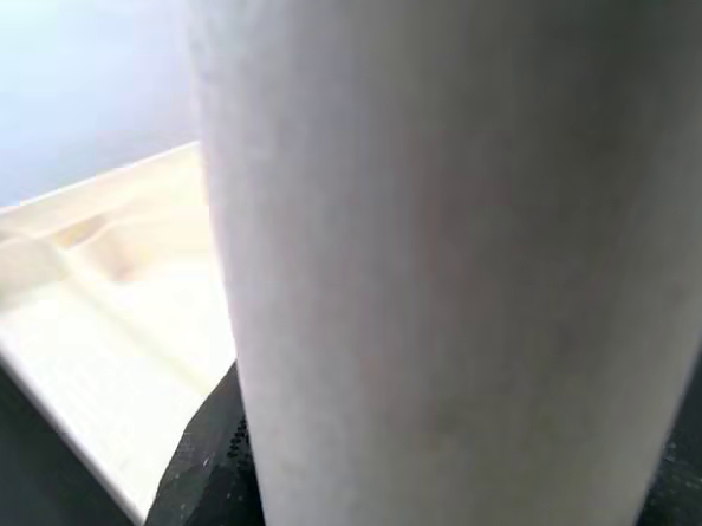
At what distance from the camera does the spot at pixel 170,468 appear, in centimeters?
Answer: Its depth is about 6.4 cm.
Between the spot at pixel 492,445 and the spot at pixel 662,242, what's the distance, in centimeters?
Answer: That's roughly 2.7 cm.
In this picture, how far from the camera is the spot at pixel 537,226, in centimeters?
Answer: Depth: 4.2 cm.
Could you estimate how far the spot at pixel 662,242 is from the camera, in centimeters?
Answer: Estimated at 4.5 cm.
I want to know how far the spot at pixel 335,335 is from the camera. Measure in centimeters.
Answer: Looks like 4.9 cm.
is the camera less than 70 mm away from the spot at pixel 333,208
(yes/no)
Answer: Yes
